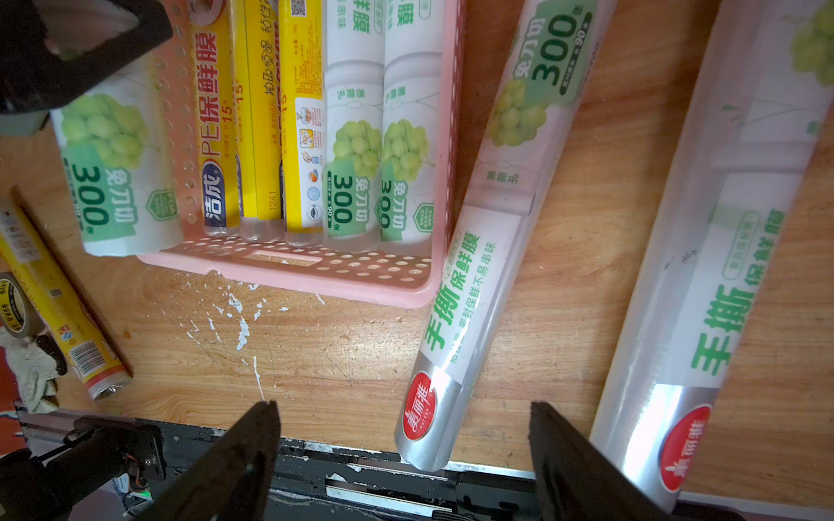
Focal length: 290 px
Question: Estimate how much forward motion is left before the fingertips draw level with the pink basket near <293, 266>.
Answer: Approx. 4.3 inches

Question: How far apart sideways are the gripper tips and the pink basket near <293, 266>, and in what direction?
Answer: Left: 3.1 inches

